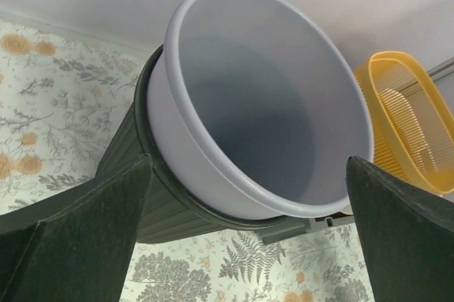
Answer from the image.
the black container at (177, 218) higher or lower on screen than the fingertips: lower
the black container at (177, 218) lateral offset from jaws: left 0.079 m
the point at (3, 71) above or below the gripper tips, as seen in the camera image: above
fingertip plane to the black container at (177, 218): 0.064 m
